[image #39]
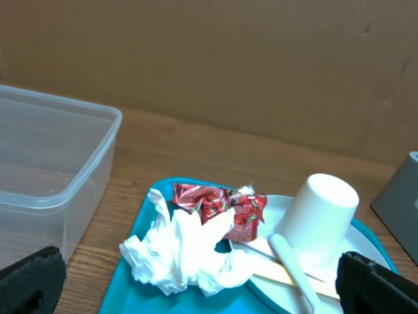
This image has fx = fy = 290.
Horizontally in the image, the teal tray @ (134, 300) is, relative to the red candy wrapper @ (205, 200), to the left.
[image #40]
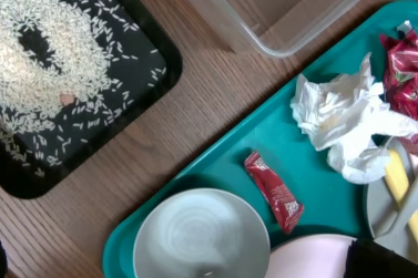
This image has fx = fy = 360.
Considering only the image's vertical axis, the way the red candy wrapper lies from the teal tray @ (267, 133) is down.
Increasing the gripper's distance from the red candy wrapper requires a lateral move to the left.
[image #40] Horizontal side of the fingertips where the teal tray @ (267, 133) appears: right
